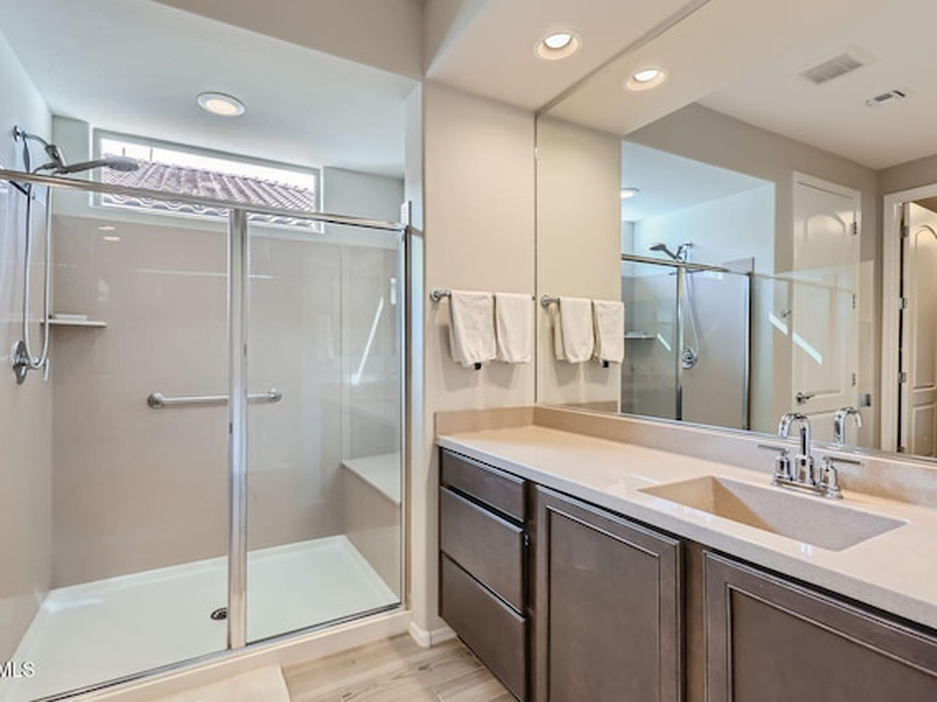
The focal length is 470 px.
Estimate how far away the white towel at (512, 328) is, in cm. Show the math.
Edge pixels: (514, 293), (514, 363)
True span ≈ 31.8 cm
Span in pixels = 363 - 293 = 70 px
Depth = focal length · true span / span in pixels = 470 · 31.8 / 70 = 213.5 cm
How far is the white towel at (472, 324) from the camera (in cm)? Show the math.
Edge pixels: (470, 291), (474, 367)
True span ≈ 33.2 cm
Span in pixels = √((474 - 470)² + (367 - 291)²) = 76 px
Depth = focal length · true span / span in pixels = 470 · 33.2 / 76 = 205.3 cm
